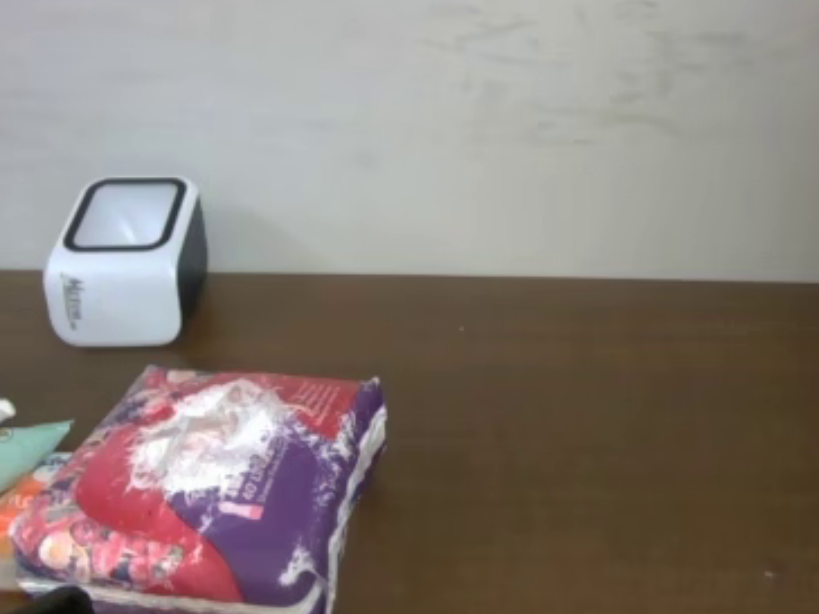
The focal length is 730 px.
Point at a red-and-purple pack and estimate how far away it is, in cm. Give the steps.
Location: (187, 518)
Opposite edges: (57, 475), (350, 512)
Size in pixels = √((350 − 57)² + (512 − 475)²) = 295 px
Real size ≈ 12.0 cm
Depth = focal length × real size ÷ size in pixels = 730 × 12.0 ÷ 295 = 29.7 cm
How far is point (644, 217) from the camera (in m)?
0.593
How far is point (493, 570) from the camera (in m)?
0.333
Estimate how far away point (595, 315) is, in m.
0.562
